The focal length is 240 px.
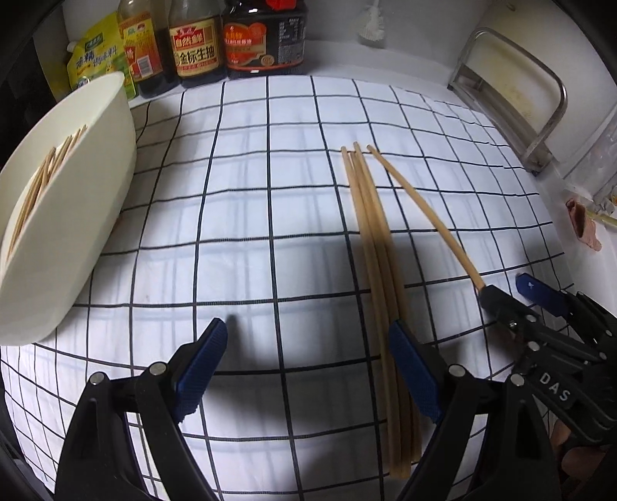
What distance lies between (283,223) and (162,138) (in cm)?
16.0

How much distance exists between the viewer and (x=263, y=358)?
116 mm

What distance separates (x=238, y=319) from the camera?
123mm

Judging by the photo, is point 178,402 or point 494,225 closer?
point 178,402

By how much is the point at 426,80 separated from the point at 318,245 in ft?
1.33

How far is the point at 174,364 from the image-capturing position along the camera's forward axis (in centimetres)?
7.2

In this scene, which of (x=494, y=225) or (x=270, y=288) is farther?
(x=494, y=225)

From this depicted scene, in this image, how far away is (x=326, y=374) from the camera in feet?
0.38

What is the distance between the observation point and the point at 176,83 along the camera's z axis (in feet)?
0.74

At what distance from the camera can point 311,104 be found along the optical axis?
195mm

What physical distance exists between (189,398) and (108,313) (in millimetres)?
103

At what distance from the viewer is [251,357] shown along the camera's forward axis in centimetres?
11.5

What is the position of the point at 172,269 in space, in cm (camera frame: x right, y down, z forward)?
(-8.4, 0.7, 12.9)

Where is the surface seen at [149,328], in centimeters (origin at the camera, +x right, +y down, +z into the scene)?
(-9.5, 4.2, 11.4)

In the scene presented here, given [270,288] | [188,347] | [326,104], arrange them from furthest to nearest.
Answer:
[326,104] > [270,288] > [188,347]

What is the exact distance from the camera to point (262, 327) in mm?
122

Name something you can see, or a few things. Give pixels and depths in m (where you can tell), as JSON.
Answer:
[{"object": "bottles", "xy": [200, 42]}, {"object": "bowl", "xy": [76, 216]}, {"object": "yellow-green pouch", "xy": [96, 58]}, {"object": "cloth", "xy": [247, 216], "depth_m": 0.148}]

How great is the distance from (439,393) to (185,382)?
0.286 ft
